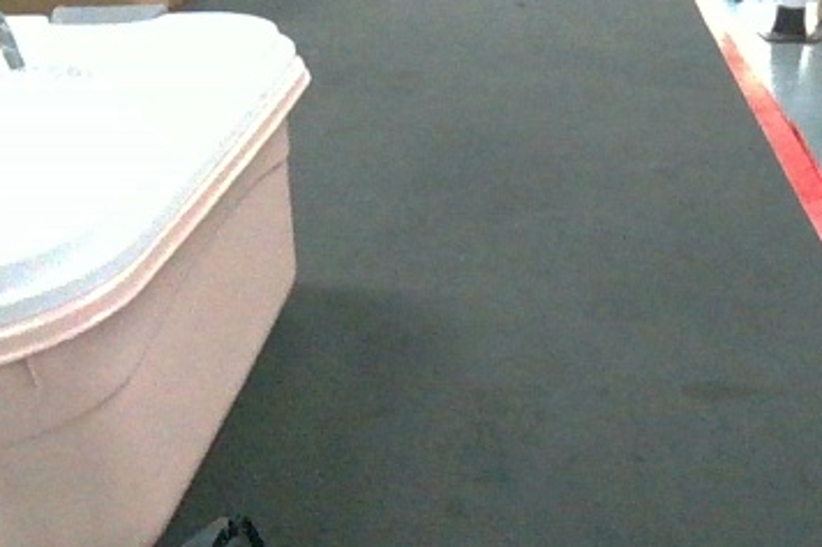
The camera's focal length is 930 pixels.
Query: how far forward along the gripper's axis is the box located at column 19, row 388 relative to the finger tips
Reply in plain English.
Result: Looks like 164 millimetres.
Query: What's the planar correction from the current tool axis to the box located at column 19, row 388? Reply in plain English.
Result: It's 176 millimetres left and 91 millimetres down.
